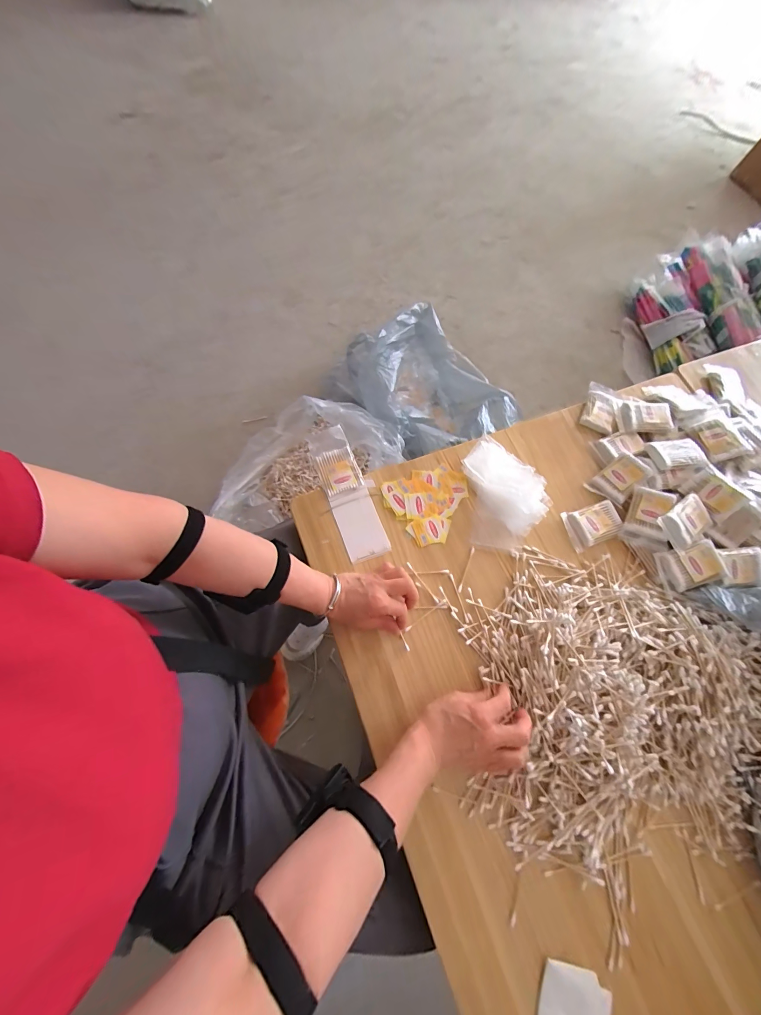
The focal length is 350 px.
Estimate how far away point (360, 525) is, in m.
0.515
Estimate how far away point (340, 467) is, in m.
0.538
